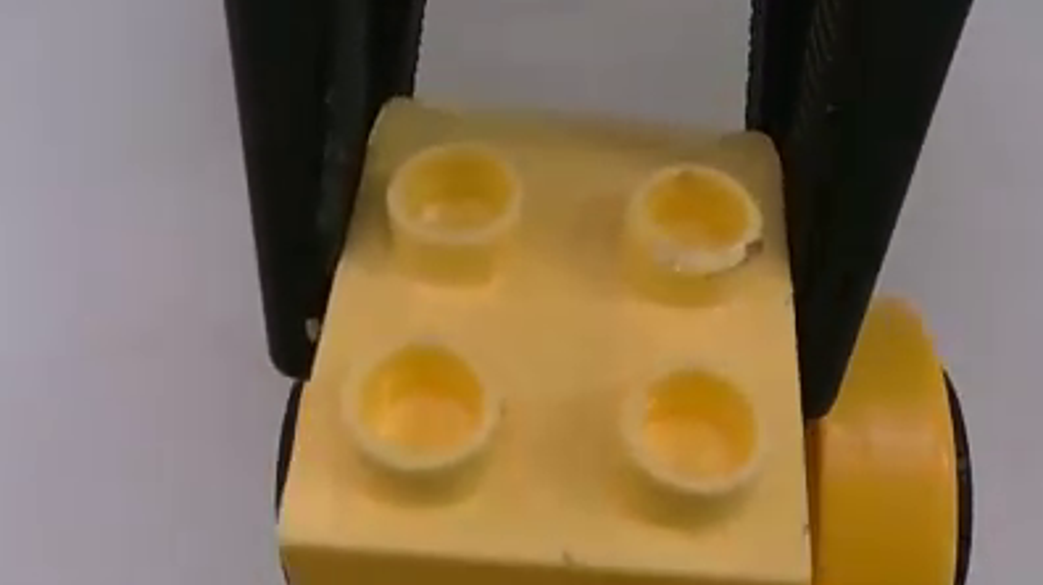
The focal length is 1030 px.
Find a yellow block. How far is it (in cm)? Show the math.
Position in the image: (551, 459)
Endpoints: (313, 367), (798, 411)
Size in the image = √((798 − 313)² + (411 − 367)²) = 487 px
Actual size ≈ 3.2 cm
Depth = focal length × actual size / size in the image = 1030 × 3.2 / 487 = 6.8 cm
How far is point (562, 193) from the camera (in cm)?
7.5
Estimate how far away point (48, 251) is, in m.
0.139
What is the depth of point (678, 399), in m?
0.068
